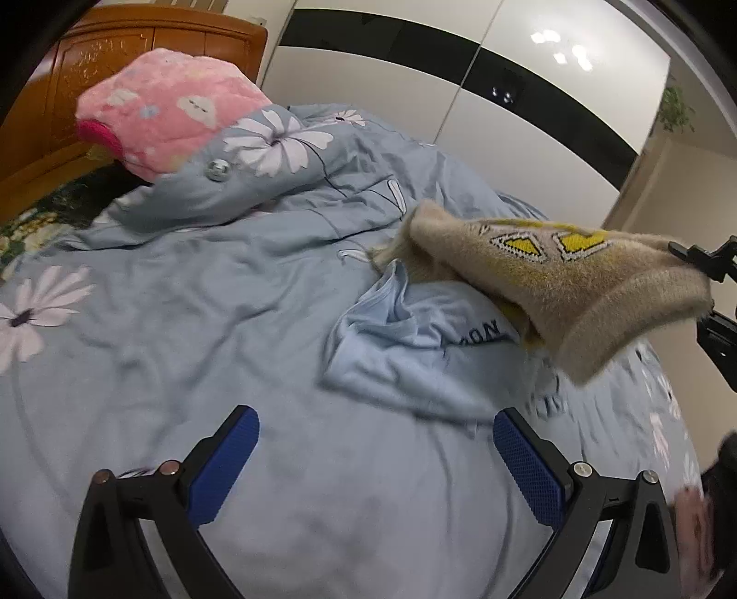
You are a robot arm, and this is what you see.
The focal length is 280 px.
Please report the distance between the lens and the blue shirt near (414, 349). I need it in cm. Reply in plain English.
The distance between the lens and the blue shirt near (414, 349) is 26.0 cm.
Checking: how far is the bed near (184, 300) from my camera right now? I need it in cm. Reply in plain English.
From the viewpoint of this photo, the bed near (184, 300) is 21.7 cm away.
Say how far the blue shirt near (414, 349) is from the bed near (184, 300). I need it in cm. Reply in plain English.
The distance separating the blue shirt near (414, 349) and the bed near (184, 300) is roughly 22.0 cm.
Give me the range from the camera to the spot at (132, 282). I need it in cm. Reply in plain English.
Along the camera's viewing axis, the spot at (132, 282) is 23.4 cm out.
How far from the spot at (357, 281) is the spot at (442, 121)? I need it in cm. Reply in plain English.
The spot at (442, 121) and the spot at (357, 281) sit about 127.4 cm from each other.
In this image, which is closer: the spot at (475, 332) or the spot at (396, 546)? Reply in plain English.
Comparing how far the spot at (475, 332) and the spot at (396, 546) are from the camera, the nearer is the spot at (396, 546).
